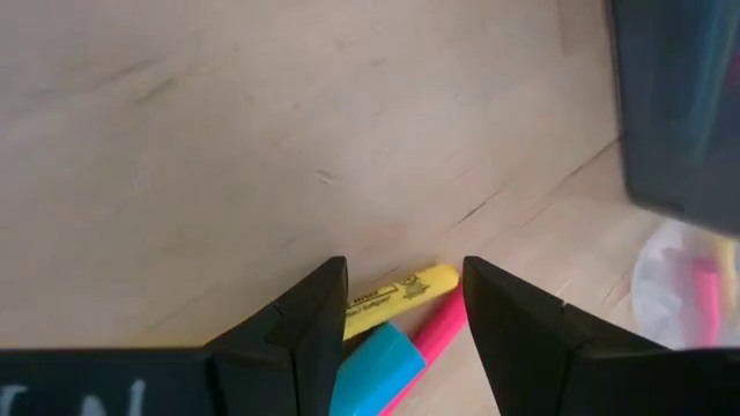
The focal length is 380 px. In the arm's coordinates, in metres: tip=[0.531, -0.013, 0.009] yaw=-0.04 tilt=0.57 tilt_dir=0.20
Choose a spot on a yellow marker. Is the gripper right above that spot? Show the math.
Yellow marker: at (389, 301)
Where the gripper would land: (402, 273)
Gap right in the picture: about -0.007 m
Gap up in the picture: about -0.006 m
Picture right, in the arm's axes = (cos(yaw), sin(yaw)) = (cos(-0.04), sin(-0.04)) = (0.999, -0.040)
Picture up, in the arm's axes = (-sin(yaw), cos(yaw)) = (0.040, 0.999)
Move = gap right * picture right + gap up * picture up = -0.007 * (0.999, -0.040) + (-0.006) * (0.040, 0.999) = (-0.007, -0.006) m
New position = tip + move = (0.531, -0.013) + (-0.007, -0.006) = (0.524, -0.019) m
Distance to move = sqrt((-0.007)^2 + (-0.006)^2) = 0.009 m
Lined up (within 0.02 m)? 0.009 < 0.02, so yes
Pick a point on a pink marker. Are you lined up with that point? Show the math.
Pink marker: at (448, 321)
Where the gripper would land: (402, 273)
Gap right in the picture: about 0.018 m
Gap up in the picture: about -0.020 m
Picture right, in the arm's axes = (cos(yaw), sin(yaw)) = (cos(-0.04), sin(-0.04)) = (0.999, -0.040)
Picture up, in the arm's axes = (-sin(yaw), cos(yaw)) = (0.040, 0.999)
Move = gap right * picture right + gap up * picture up = 0.018 * (0.999, -0.040) + (-0.020) * (0.040, 0.999) = (0.017, -0.021) m
New position = tip + move = (0.531, -0.013) + (0.017, -0.021) = (0.548, -0.034) m
Distance to move = sqrt(0.017^2 + (-0.021)^2) = 0.027 m
Lined up (within 0.02 m)? 0.027 >= 0.02, so no
